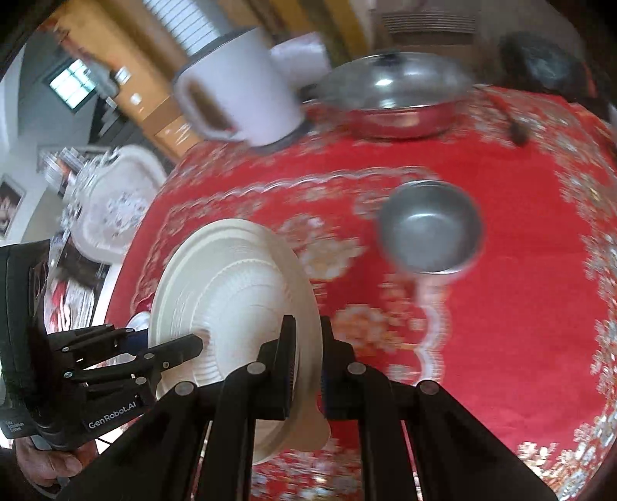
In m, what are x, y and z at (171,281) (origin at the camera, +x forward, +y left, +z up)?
(0.159, 0.101, -0.015)

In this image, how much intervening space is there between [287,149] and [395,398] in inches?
16.78

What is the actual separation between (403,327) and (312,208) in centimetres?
19.0

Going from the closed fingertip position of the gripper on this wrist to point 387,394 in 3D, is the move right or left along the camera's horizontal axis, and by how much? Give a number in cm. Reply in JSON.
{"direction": "right", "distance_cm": 2.5}

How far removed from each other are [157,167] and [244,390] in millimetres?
968

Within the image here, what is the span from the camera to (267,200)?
35.7cm

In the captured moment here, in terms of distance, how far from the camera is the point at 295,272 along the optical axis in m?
0.110

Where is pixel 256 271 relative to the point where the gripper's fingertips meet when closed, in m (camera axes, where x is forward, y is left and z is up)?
(0.035, 0.036, 0.030)

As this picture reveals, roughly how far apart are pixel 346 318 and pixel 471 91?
33.4 centimetres

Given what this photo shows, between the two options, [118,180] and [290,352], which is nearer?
[290,352]

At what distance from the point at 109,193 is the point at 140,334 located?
0.863 metres

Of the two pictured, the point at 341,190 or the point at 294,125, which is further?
the point at 294,125

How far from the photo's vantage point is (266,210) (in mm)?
346

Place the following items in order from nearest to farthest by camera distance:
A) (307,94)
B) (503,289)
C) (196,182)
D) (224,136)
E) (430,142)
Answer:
(503,289) < (430,142) < (307,94) < (224,136) < (196,182)

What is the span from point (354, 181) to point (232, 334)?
0.244 meters

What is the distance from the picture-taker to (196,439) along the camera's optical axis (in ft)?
0.183

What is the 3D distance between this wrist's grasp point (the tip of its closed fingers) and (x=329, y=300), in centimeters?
11.7

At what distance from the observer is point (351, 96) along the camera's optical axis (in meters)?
0.348

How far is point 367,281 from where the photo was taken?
236 mm

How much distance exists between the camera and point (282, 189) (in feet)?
1.161

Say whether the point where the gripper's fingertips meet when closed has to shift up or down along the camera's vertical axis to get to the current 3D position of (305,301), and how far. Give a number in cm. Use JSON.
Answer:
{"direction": "up", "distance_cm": 1.9}

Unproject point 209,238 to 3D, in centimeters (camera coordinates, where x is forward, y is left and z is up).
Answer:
(14.9, 6.4, 1.5)

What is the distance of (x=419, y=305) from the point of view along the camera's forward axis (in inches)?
7.99

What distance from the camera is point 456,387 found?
0.510 ft

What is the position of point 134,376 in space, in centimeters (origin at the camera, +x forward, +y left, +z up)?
(10.4, 10.5, -7.0)

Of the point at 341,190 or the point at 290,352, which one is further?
the point at 341,190

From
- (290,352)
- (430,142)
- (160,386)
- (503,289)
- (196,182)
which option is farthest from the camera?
(196,182)
